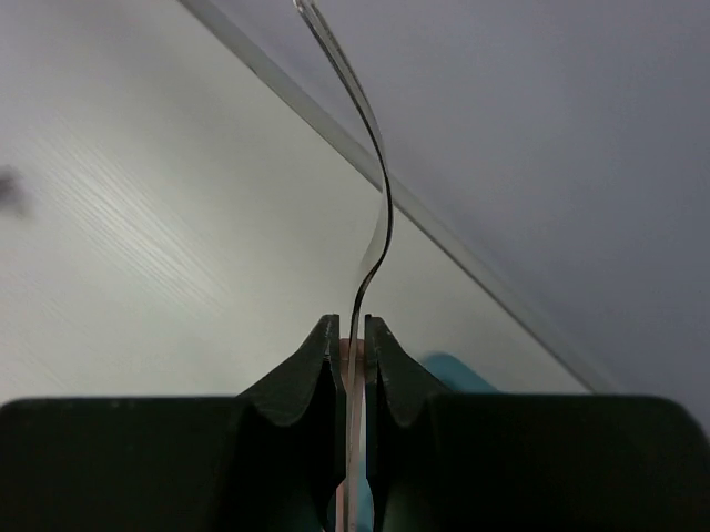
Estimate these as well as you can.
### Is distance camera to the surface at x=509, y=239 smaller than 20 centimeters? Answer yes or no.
no

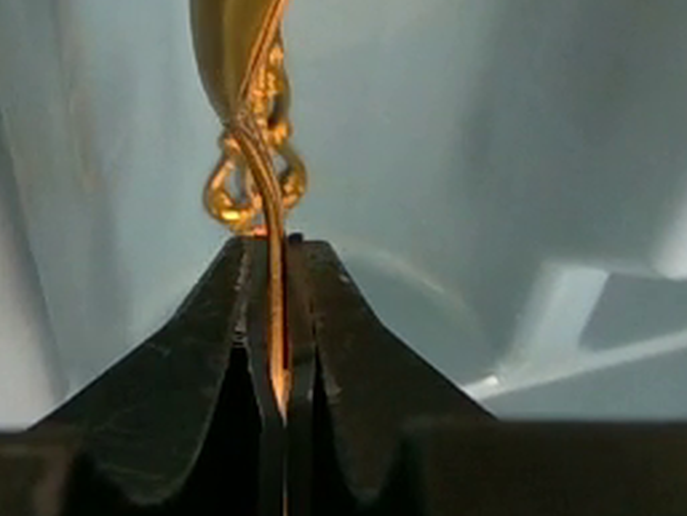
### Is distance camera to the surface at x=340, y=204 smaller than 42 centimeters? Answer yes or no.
yes

